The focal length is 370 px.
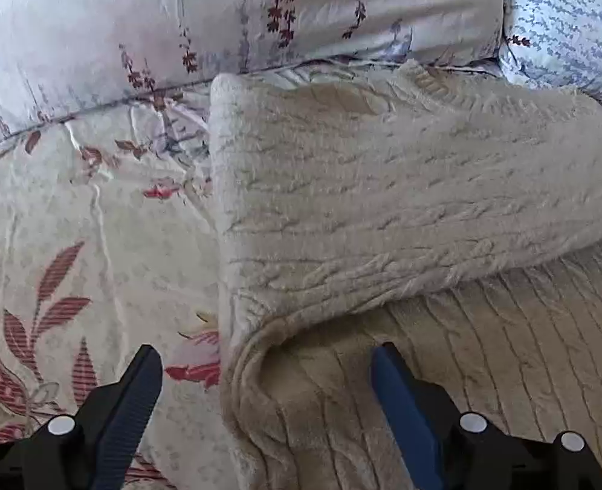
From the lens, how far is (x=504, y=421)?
0.106 m

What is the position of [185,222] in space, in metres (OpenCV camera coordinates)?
(-0.054, -0.011, 0.170)

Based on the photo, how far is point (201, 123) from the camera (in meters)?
0.218

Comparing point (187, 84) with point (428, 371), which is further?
point (187, 84)

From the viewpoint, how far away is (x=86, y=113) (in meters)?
0.231

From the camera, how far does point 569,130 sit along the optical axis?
235 mm

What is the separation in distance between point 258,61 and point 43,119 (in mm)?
167

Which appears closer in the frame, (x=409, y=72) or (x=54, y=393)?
(x=54, y=393)

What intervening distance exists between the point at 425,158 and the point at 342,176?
0.164 ft

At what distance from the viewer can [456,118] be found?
218mm

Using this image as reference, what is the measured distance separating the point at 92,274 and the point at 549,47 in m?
0.400

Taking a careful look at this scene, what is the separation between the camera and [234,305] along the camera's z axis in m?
0.119

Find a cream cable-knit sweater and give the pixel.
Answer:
(482, 347)

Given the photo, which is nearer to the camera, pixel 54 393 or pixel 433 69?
pixel 54 393

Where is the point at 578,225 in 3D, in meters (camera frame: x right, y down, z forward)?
(0.158, -0.013, 0.167)

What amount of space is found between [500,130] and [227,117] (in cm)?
17.7

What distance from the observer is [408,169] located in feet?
0.562

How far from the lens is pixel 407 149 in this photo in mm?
183
